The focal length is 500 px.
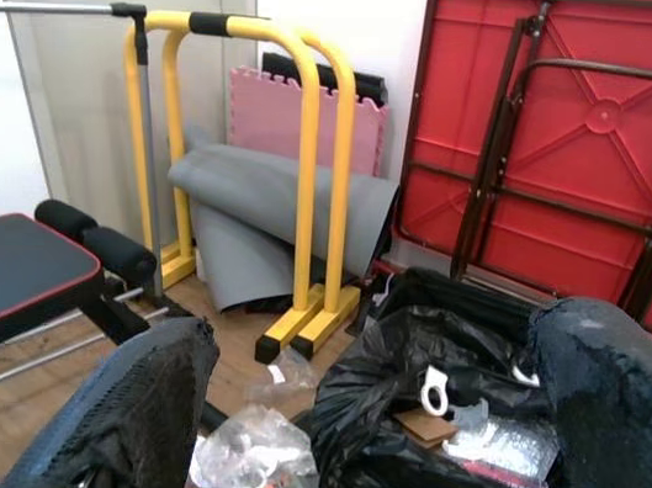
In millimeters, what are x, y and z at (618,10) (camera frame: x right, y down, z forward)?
(544, -434, 951)

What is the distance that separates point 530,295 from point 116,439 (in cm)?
127.7

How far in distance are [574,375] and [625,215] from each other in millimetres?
1132

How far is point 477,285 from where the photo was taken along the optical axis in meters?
1.244

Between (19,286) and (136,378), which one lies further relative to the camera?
(19,286)

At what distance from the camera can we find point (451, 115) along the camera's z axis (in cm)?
120.2

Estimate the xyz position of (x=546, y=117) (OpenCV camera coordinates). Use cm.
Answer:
(47.0, -26.9, 107.9)

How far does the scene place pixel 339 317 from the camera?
1341mm

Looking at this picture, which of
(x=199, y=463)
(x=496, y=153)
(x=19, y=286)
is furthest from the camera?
(x=496, y=153)

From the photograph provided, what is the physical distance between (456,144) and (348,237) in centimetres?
34.3

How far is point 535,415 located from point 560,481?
0.108m

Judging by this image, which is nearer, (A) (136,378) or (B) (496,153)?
(A) (136,378)

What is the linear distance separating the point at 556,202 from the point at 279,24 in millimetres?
709

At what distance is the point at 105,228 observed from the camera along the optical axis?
2.609ft

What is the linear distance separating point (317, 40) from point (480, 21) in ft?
1.181

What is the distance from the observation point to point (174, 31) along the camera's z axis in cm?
119.4

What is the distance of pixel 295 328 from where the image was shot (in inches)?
49.89

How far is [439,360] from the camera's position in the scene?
998 millimetres

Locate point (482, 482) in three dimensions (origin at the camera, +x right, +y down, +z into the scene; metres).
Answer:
(0.231, 0.352, 0.731)

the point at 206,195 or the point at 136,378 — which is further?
the point at 206,195

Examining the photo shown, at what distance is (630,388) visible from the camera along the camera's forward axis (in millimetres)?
70

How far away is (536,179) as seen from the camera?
1131 millimetres

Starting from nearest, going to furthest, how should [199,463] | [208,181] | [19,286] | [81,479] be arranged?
[81,479]
[19,286]
[199,463]
[208,181]
